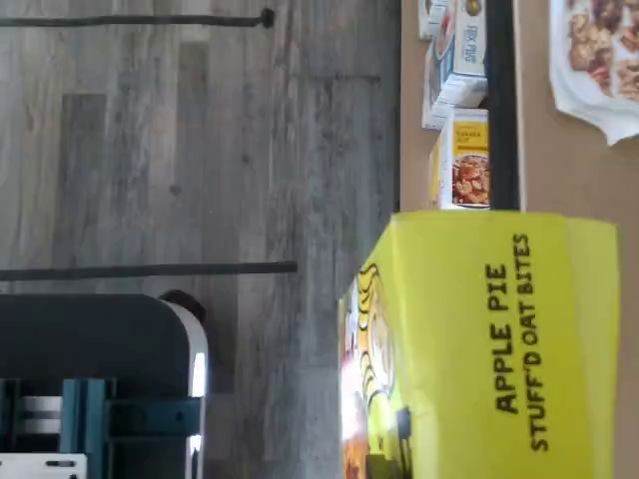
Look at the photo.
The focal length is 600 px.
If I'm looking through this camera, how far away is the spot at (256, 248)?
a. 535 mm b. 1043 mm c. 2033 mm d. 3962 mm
b.
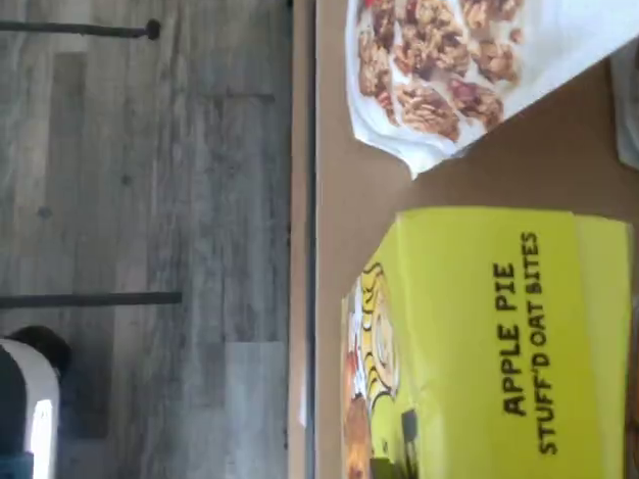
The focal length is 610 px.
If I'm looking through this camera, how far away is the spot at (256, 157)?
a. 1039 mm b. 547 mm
a.
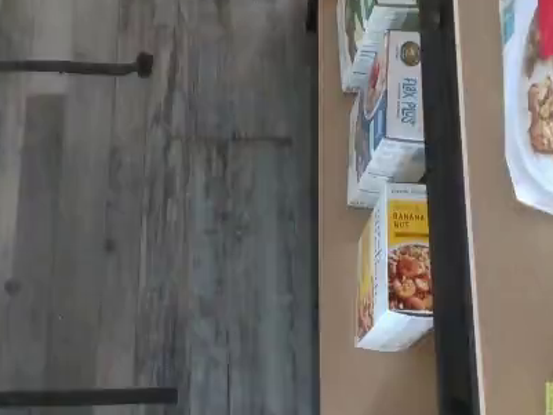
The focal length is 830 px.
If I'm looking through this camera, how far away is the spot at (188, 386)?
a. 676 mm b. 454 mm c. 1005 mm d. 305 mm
c.
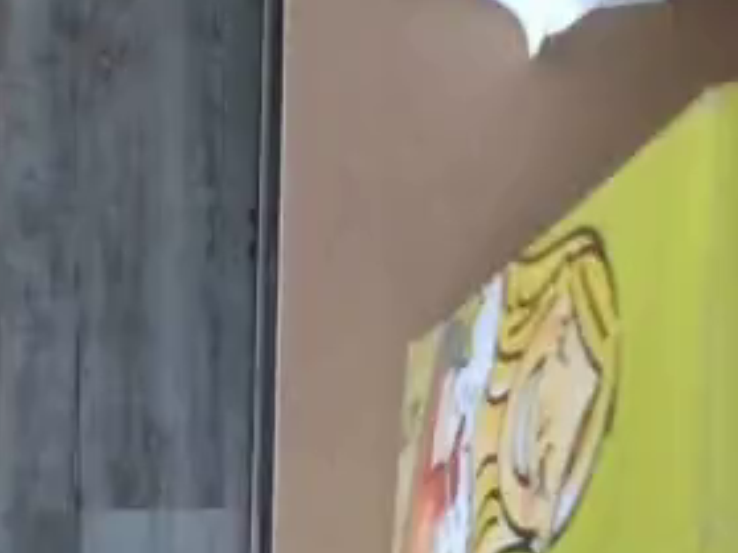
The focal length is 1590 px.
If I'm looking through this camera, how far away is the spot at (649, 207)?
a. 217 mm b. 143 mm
b.
